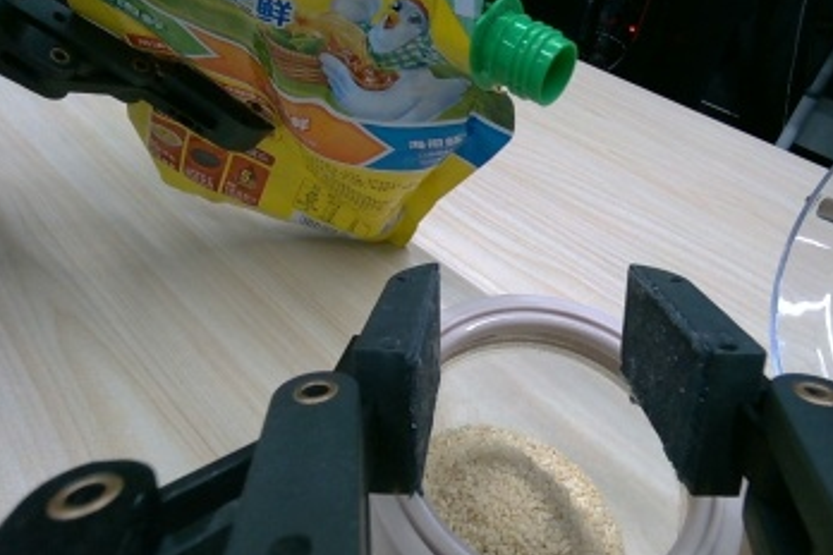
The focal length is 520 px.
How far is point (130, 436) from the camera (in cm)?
18.3
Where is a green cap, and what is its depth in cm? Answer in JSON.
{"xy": [525, 46], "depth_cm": 12.9}
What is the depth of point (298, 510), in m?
0.05
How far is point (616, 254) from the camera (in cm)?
31.7
